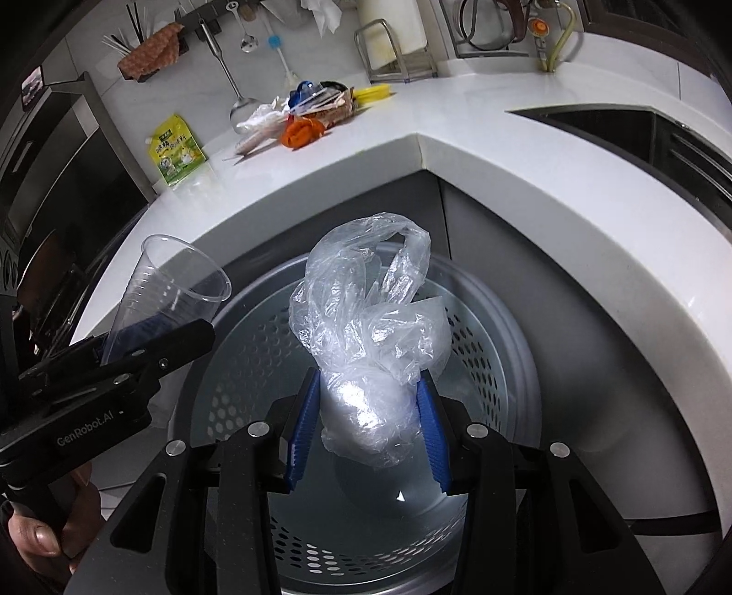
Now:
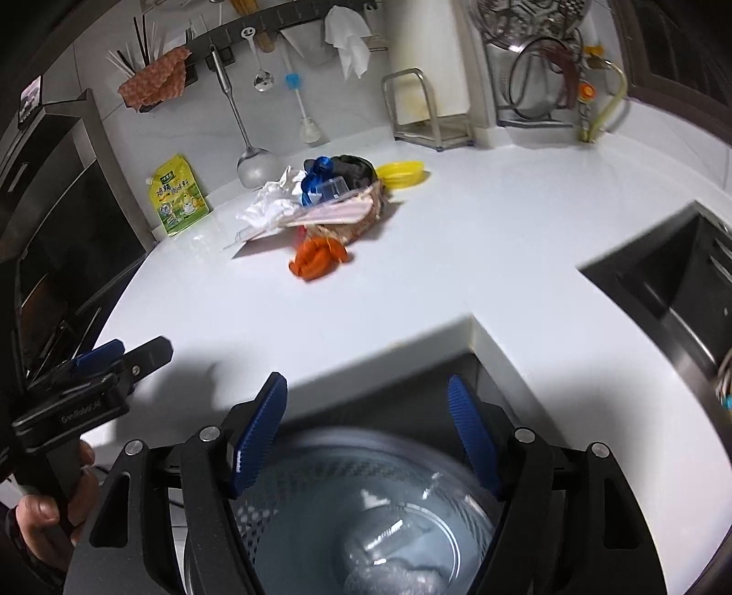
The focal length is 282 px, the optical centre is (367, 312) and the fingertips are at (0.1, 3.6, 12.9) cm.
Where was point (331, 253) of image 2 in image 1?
[313, 128]
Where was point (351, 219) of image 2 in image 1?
[328, 108]
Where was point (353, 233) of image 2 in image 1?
[331, 121]
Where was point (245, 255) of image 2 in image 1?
[244, 160]
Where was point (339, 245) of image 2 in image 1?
[320, 123]
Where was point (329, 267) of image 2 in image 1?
[312, 138]
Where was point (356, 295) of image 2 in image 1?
[332, 144]
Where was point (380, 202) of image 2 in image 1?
[352, 104]
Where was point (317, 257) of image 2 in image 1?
[302, 130]
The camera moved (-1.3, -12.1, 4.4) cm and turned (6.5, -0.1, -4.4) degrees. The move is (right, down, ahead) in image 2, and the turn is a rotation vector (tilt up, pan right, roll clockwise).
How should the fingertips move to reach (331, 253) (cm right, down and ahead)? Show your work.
Same point in image 1: (313, 128)
Lens distortion: too large to triangulate
Estimated depth ~ 22.5 cm
Right of the camera = (x - centre x) * depth / focal length = (331 - 367) * 22.5 / 282 = -2.9 cm
Down from the camera = (y - centre y) * depth / focal length = (253 - 312) * 22.5 / 282 = -4.7 cm
Offset = (right, down, depth) - fingertips = (-2.9, -4.7, 22.5) - (0.1, 3.6, 12.9) = (-3.0, -8.3, 9.6) cm
Is that point where the fingertips would close? no
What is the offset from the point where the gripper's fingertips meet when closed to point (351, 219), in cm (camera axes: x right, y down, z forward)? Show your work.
Same point in image 1: (328, 108)
Lens distortion: too large to triangulate
Estimated depth ~ 23.4 cm
Right of the camera ~ -1.4 cm
Down from the camera ~ -8.0 cm
Offset = (right, down, depth) - fingertips = (-1.4, -8.0, 23.4) - (0.1, 3.6, 12.9) = (-1.5, -11.6, 10.5) cm
Is that point where the fingertips would close? no
